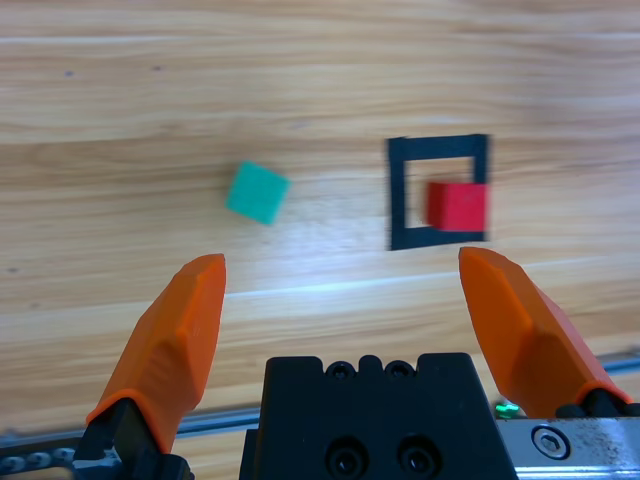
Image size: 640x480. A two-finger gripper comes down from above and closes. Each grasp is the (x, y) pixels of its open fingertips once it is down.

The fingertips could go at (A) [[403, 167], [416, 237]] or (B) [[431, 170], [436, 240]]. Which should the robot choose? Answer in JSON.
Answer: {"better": "B", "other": "slips"}

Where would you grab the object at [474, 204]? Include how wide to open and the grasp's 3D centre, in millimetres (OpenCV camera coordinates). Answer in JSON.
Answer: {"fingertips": [[414, 233], [480, 175]], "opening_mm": 81, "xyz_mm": [118, -36, 361]}

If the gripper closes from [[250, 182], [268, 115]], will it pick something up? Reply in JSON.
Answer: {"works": false, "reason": "finger_hits_object"}

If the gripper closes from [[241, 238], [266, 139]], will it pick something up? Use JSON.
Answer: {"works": true}

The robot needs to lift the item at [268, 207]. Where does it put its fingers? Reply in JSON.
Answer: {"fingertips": [[223, 176], [291, 206]]}

